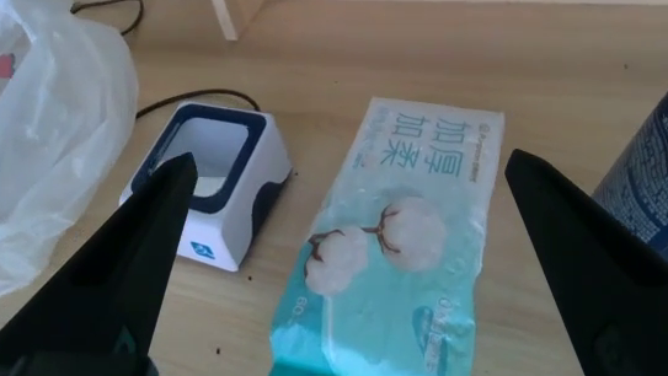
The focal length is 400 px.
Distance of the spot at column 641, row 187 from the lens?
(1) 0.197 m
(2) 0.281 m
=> 1
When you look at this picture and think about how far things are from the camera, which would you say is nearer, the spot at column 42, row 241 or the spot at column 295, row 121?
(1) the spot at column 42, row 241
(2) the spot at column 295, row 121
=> 1
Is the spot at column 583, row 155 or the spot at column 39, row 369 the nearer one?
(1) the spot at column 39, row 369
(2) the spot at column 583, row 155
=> 1
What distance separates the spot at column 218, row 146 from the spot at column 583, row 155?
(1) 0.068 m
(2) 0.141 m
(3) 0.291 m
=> 3
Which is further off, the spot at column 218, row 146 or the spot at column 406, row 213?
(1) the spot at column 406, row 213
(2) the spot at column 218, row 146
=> 2
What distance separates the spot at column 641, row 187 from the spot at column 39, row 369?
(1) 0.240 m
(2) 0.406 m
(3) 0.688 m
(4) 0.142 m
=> 1
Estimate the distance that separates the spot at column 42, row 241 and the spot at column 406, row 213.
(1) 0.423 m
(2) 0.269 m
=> 2
